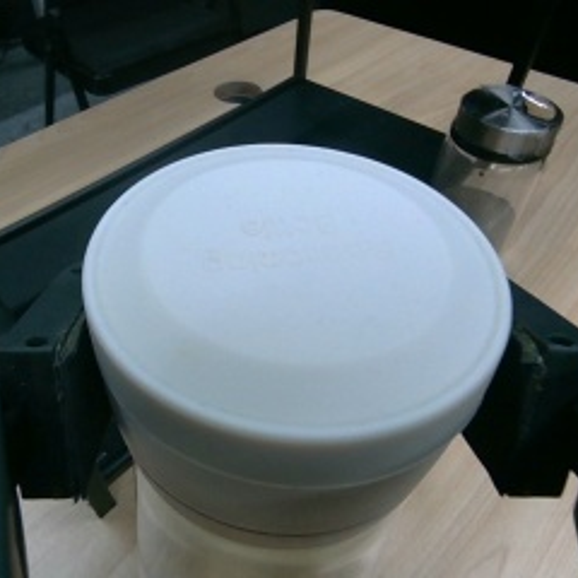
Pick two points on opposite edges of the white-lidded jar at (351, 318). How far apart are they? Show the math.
True size ≈ 6.4 cm
Endpoints: (113, 398), (501, 268)
Size in the image = √((501 − 113)² + (398 − 268)²) = 409 px
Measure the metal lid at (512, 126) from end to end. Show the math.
True size ≈ 5.7 cm
Endpoints: (458, 108), (551, 139)
Size in the image = √((551 − 458)² + (139 − 108)²) = 98 px
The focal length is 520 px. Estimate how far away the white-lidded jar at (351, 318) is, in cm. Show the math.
Depth = focal length × true size / size in the image = 520 × 6.4 / 409 = 8.1 cm
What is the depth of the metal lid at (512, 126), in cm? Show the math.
Depth = focal length × true size / size in the image = 520 × 5.7 / 98 = 30.2 cm
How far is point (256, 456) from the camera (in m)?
0.067
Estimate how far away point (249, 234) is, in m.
0.086
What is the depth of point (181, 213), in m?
0.089
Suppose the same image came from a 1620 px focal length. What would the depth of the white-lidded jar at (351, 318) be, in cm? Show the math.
Depth = focal length × true size / size in the image = 1620 × 6.4 / 409 = 25.3 cm
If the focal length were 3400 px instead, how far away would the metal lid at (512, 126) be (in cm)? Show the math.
Depth = focal length × true size / size in the image = 3400 × 5.7 / 98 = 197.8 cm
